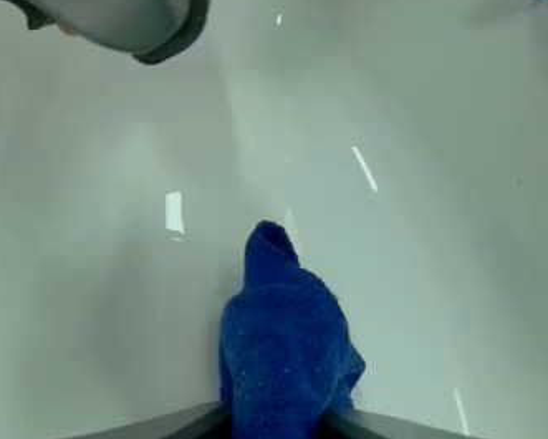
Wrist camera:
> What depth would a depth sensor at the camera report for the spot at pixel <221, 418> (inches)? Don't use digits.
Three inches
> Is the separation between the spot at pixel <120, 411> and the camera under 8 inches? True or false?
True
> Let me know whether the spot at pixel <126, 403> is farther from the camera than 2 inches. True or false?
True
> depth of the spot at pixel <88, 393>
[inches] Don't use digits.
Four inches
> If I drew a straight line from the spot at pixel <120, 411> to the spot at pixel <221, 418>, how long would it be (inches)? Don't use digits.
Three inches
> Estimate depth: the spot at pixel <272, 342>. [inches] Don't use digits.
Three inches
> What depth would a depth sensor at the camera report for the spot at pixel <285, 264> (inches)? Don't use digits.
Four inches
> Let me know the depth of the spot at pixel <269, 277>. [inches] Don't use digits.
Four inches
